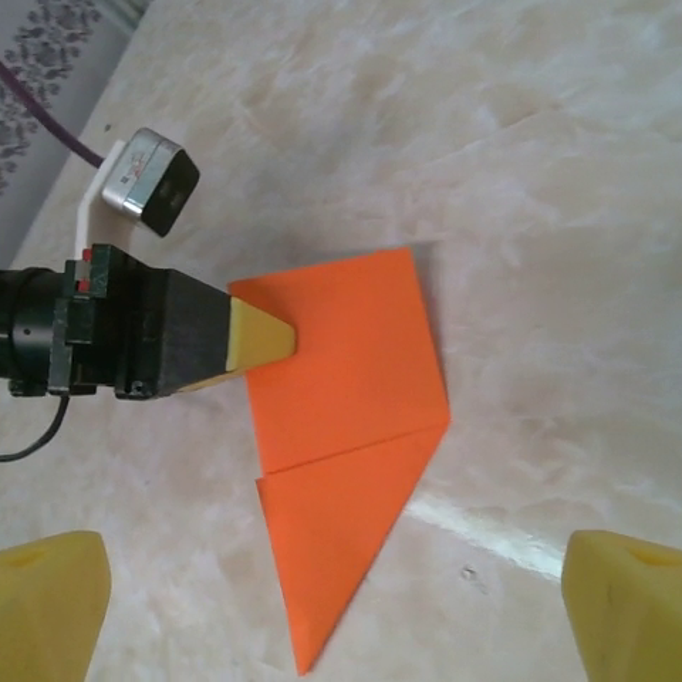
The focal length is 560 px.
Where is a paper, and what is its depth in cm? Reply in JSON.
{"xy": [351, 415], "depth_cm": 26.4}
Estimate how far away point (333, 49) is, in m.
0.429
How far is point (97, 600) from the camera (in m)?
0.090
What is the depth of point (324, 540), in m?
0.258
